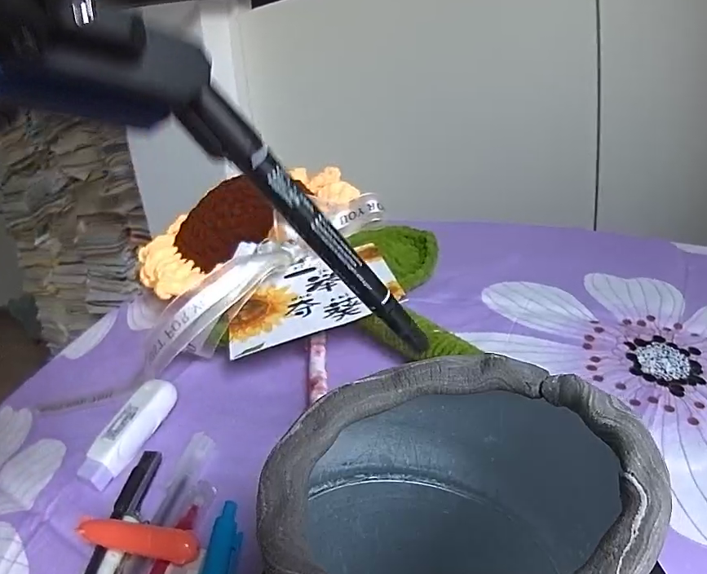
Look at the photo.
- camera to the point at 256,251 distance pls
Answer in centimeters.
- 37.2 cm
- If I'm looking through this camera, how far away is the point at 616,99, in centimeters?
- 53.9 cm
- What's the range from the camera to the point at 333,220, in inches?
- 15.3 in
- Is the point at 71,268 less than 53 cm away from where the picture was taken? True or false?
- False
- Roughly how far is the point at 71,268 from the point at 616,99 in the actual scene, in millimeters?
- 1360 mm
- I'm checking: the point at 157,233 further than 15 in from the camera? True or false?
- True
